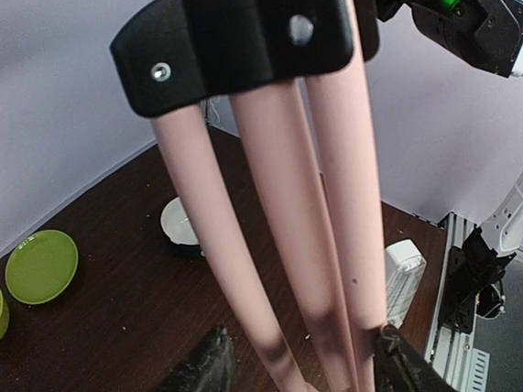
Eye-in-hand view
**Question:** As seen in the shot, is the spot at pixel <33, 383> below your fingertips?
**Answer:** Yep.

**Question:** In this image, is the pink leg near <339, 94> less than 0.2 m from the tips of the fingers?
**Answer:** Yep.

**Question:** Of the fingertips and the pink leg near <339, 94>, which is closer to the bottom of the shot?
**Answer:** The fingertips.

